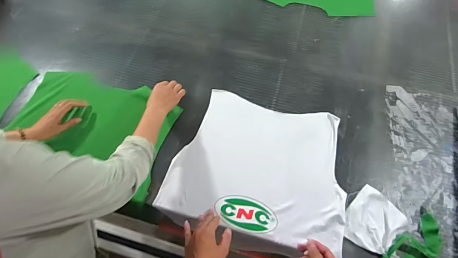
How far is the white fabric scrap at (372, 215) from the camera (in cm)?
74.0
